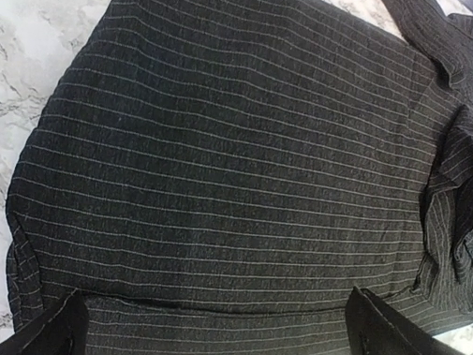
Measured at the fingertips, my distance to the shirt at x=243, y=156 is 15.7 cm.
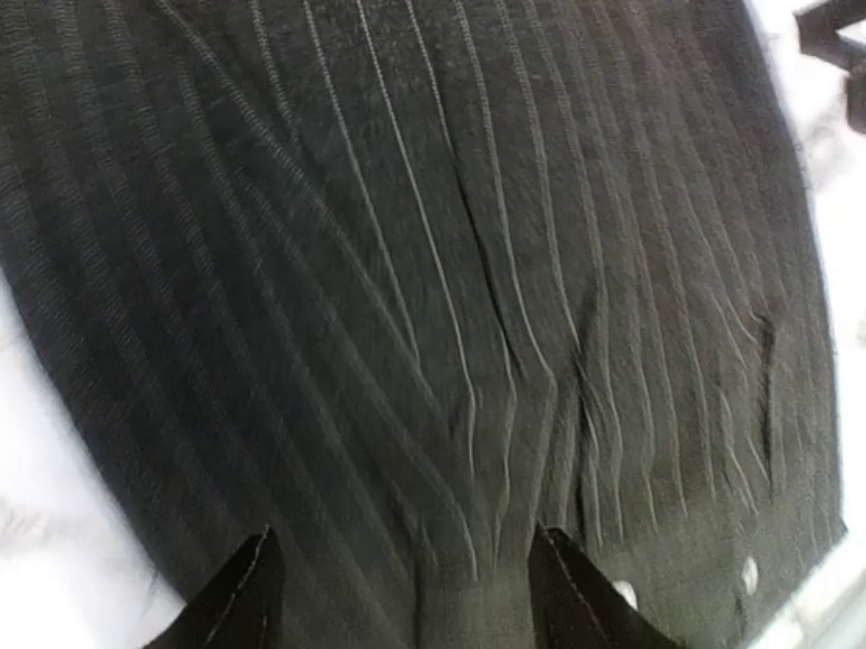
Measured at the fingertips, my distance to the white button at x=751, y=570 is 21.3 cm.
